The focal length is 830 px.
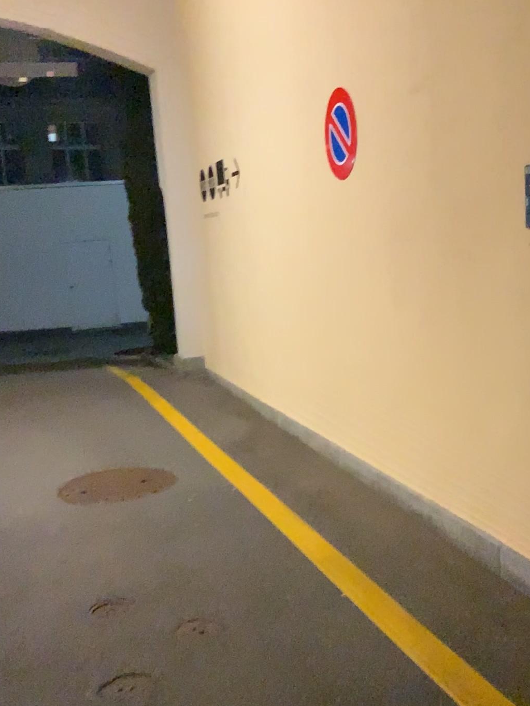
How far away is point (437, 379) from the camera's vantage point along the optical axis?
3.99m

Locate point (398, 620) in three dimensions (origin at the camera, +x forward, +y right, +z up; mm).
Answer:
(3115, 506, -1019)

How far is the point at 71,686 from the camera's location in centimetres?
282

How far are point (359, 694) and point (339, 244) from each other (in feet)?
9.77

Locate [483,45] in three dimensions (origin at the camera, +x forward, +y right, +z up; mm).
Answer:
(3235, 838, 1177)

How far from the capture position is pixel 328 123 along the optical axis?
494 centimetres

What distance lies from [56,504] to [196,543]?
3.90 feet

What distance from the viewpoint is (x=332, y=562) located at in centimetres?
372

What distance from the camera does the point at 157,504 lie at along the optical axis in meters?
4.70

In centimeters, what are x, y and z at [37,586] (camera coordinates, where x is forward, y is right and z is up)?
(370, -104, -106)

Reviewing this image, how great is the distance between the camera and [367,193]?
4549 millimetres

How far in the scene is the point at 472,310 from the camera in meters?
3.59

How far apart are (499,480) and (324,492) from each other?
137 cm

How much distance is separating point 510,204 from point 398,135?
1.04 m

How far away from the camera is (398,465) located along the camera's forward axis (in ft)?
14.9

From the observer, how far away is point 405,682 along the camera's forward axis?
269 centimetres
